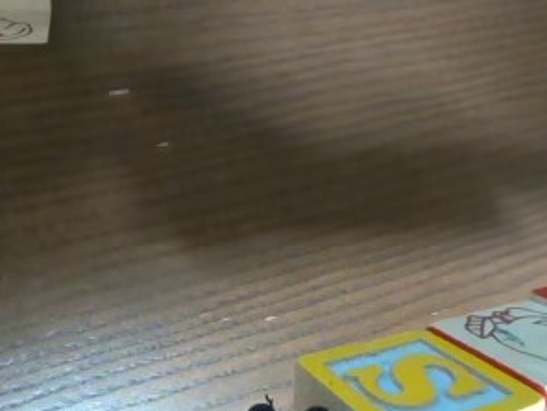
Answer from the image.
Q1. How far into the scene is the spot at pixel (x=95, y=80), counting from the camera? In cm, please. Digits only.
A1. 16.0

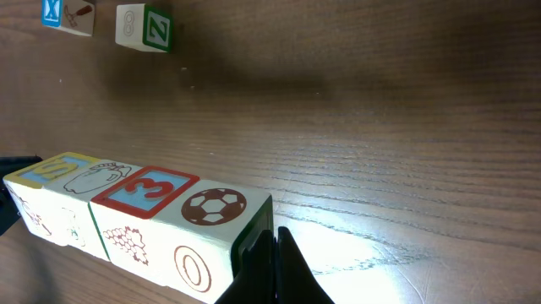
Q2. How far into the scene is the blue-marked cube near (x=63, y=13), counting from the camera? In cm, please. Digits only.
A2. 24.7

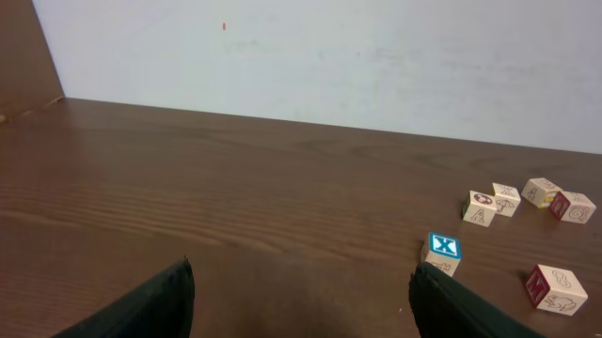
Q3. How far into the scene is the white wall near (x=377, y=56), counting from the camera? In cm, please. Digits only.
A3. 53.4

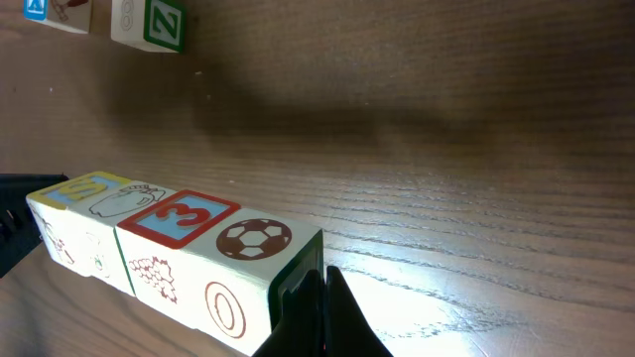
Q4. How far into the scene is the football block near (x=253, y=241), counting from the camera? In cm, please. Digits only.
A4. 9.7

